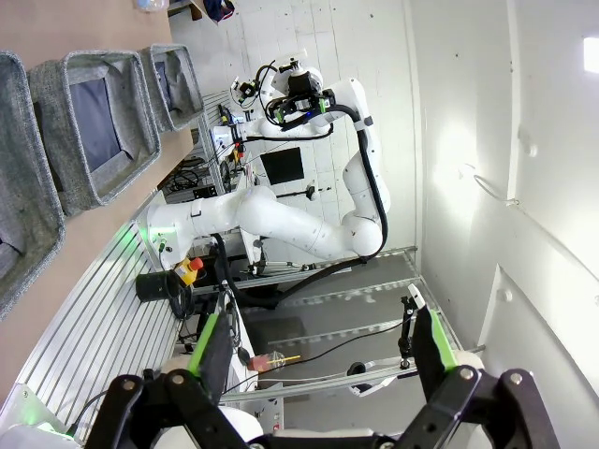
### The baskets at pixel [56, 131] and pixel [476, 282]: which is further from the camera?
The more distant is pixel [476, 282].

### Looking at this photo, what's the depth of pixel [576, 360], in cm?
Estimated at 144.3 centimeters.

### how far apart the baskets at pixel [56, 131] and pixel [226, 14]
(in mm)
About 2586 millimeters apart.

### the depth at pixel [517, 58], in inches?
The camera is 67.1 inches from pixel [517, 58].

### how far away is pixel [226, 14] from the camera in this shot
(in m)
2.326 meters or so.

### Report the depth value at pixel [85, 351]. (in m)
Somewhere near 0.566 meters.

